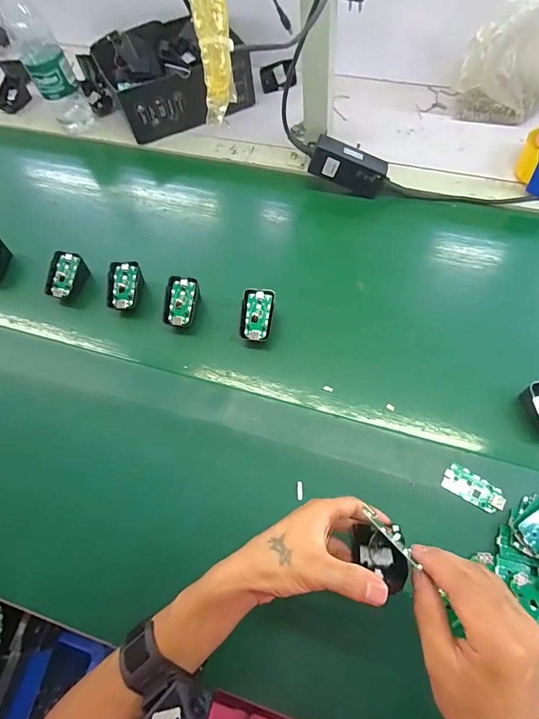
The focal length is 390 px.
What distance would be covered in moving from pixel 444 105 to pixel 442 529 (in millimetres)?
742

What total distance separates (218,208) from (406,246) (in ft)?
1.033

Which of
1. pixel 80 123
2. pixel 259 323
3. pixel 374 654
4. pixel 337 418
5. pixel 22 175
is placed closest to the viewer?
pixel 374 654

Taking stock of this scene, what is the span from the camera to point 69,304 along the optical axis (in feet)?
2.019

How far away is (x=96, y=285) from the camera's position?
0.623m

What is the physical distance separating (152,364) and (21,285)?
0.912 feet

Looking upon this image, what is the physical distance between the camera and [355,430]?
1.482 feet

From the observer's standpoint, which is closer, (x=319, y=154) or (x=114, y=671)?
(x=114, y=671)

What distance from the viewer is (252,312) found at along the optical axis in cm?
52.9

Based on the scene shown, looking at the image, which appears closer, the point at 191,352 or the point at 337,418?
the point at 337,418

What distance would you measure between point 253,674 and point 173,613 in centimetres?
12.6

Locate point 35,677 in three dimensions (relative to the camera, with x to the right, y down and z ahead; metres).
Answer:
(-0.307, 0.418, 0.523)

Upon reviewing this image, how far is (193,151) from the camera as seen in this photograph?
0.729m

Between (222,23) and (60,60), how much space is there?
27.10 inches

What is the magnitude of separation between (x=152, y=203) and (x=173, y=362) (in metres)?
0.311

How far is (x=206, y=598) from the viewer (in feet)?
1.014

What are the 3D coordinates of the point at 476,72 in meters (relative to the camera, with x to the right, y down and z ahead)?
(0.325, -0.449, 0.612)

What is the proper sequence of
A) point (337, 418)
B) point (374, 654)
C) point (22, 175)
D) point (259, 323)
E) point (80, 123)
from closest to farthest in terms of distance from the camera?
point (374, 654), point (337, 418), point (259, 323), point (80, 123), point (22, 175)

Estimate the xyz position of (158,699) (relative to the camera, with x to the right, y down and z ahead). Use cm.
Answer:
(-8.4, 25.9, 29.7)

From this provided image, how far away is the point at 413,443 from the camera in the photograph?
441 mm

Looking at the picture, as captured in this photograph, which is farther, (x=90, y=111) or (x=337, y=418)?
(x=90, y=111)

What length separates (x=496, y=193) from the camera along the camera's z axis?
0.607 meters

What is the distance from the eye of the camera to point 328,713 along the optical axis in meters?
0.351
